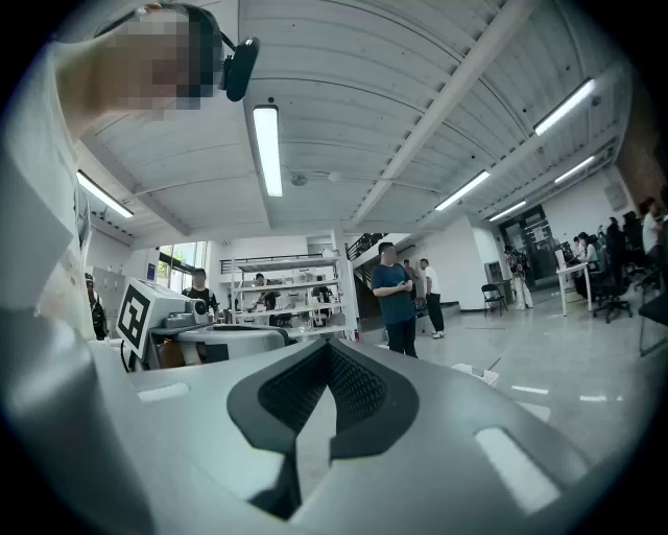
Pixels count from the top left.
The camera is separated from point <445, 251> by 4.67m.
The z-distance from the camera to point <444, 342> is 2.42m.
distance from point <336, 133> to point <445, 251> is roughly 4.99m
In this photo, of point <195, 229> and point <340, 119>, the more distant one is point <195, 229>.
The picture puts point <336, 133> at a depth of 1.56m.
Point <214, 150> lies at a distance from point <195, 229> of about 2.36m.
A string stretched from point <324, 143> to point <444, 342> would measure 3.76m.
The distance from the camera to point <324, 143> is 1.69m.
